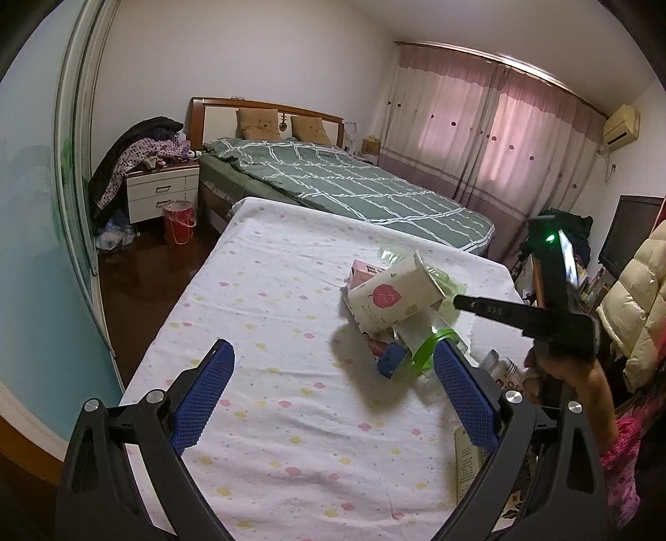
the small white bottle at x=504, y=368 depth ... 22.4 cm.
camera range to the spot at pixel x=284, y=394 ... 20.3 cm.
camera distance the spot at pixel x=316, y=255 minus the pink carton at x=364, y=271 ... 8.6 cm.
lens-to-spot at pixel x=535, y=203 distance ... 218.3 cm.
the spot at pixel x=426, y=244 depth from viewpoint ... 50.8 cm.
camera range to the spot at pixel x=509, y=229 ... 241.5 cm.
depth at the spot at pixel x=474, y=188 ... 267.5 cm.
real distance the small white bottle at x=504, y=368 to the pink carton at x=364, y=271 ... 21.1 cm.
